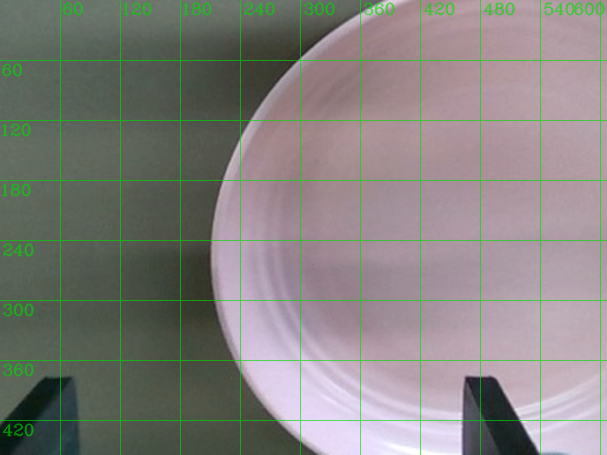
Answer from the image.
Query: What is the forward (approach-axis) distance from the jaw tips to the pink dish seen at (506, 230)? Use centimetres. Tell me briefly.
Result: 8.3 centimeters ahead.
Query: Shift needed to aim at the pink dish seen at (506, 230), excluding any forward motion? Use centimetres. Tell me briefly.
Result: Jog 8.2 centimeters right and 2.3 centimeters up.
